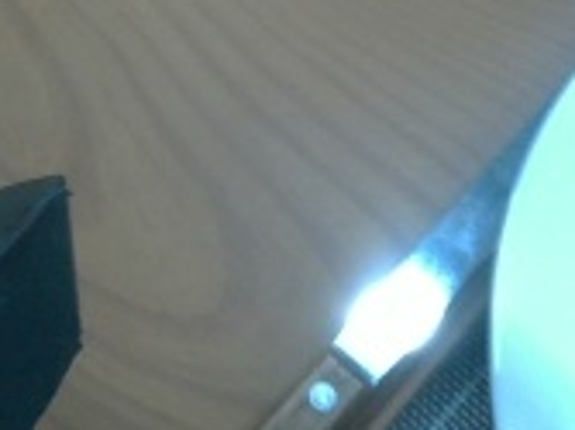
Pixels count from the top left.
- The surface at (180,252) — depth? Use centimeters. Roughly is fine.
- Approximately 19 centimeters.
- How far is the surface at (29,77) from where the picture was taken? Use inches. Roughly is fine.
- Maybe 8 inches.
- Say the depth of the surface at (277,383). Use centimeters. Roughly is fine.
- Estimated at 18 centimeters.
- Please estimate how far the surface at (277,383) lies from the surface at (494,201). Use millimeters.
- About 69 millimeters, straight-line.
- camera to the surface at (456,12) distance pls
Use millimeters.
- 203 millimeters.
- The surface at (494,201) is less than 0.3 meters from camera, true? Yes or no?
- yes
